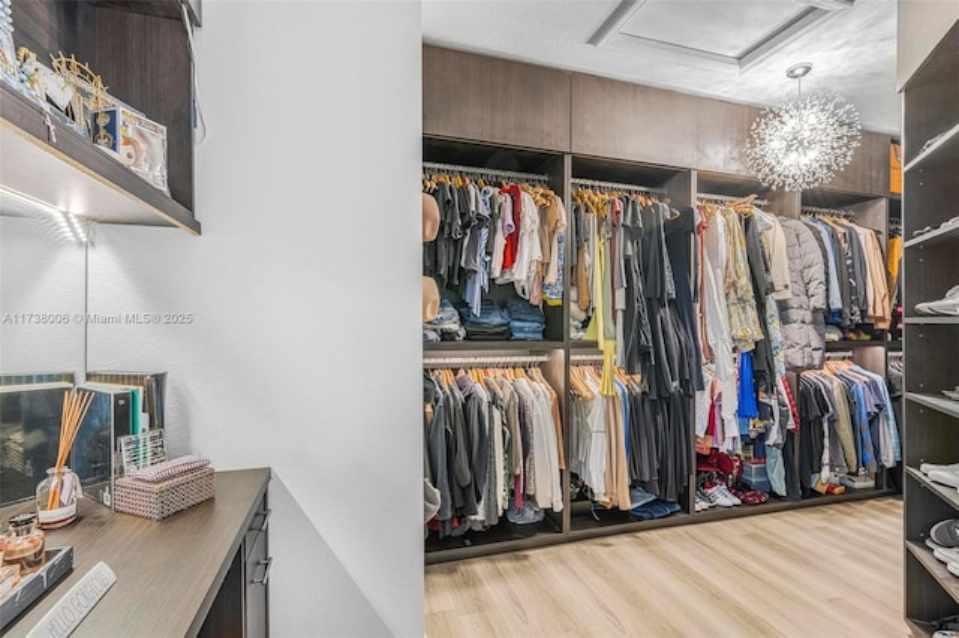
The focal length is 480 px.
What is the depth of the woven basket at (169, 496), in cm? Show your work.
Endpoints: (113, 503), (214, 488)
Actual size ~ 20.7 cm
Size in pixels = sqrt((214 - 113)**2 + (503 - 488)**2) = 102 px
Depth = focal length * actual size / size in pixels = 480 * 20.7 / 102 = 97.4 cm
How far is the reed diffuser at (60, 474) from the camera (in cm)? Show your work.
Endpoints: (73, 388), (53, 528)
Actual size ~ 27.6 cm
Size in pixels = sqrt((73 - 53)**2 + (528 - 388)**2) = 141 px
Depth = focal length * actual size / size in pixels = 480 * 27.6 / 141 = 94.0 cm
